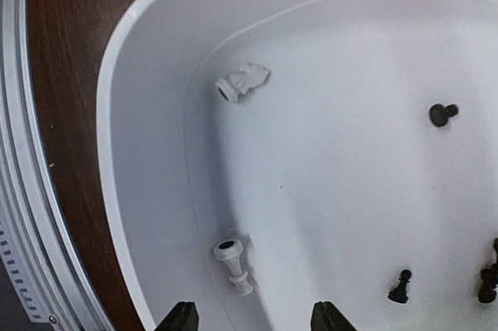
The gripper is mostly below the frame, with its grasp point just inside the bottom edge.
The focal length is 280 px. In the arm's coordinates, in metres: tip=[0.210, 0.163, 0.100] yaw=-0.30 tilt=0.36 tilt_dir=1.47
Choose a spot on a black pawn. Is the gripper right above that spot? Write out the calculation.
Black pawn: pixel (398, 294)
Going straight down, the gripper lands at: (264, 242)
Error right in the picture ≈ 0.097 m
Error up in the picture ≈ -0.042 m
Picture right, in the arm's axes = (cos(yaw), sin(yaw)) = (cos(-0.30), sin(-0.30)) = (0.955, -0.296)
Picture up, in the arm's axes = (-sin(yaw), cos(yaw)) = (0.296, 0.955)
Move = error right · picture right + error up · picture up = 0.097 · (0.955, -0.296) + (-0.042) · (0.296, 0.955) = (0.080, -0.069) m
Goal = tip + move = (0.210, 0.163) + (0.080, -0.069) = (0.290, 0.094) m
Distance to move = √(0.080² + (-0.069)²) = 0.106 m
Lined up (within 0.02 m)? 0.106 ≥ 0.02, so no
